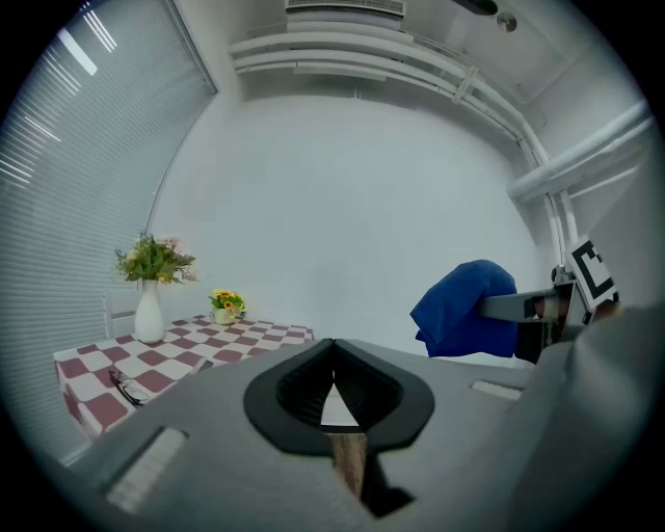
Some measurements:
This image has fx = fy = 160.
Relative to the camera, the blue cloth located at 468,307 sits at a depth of 5.9 in.
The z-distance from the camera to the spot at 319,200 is 34.6 in.
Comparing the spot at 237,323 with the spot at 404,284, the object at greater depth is the spot at 404,284.
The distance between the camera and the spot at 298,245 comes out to 33.4 in.
